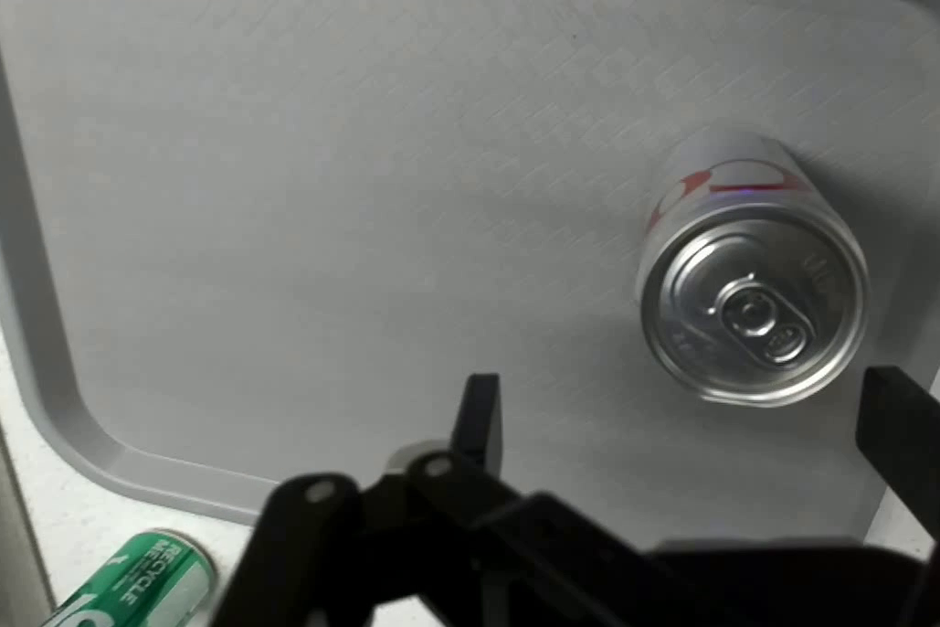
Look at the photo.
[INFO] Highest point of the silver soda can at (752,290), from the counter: 110 mm
